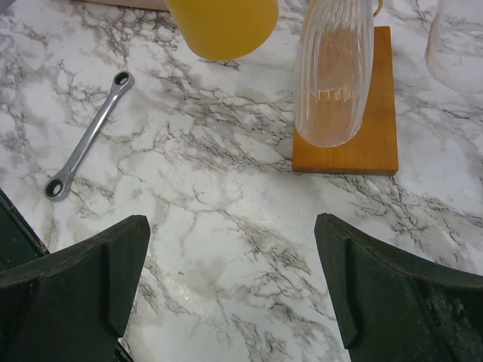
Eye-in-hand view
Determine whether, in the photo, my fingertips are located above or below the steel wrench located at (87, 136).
below
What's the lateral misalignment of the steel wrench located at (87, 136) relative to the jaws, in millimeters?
234 left
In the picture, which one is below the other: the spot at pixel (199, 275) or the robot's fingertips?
the spot at pixel (199, 275)
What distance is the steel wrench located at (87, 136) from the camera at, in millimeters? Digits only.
455
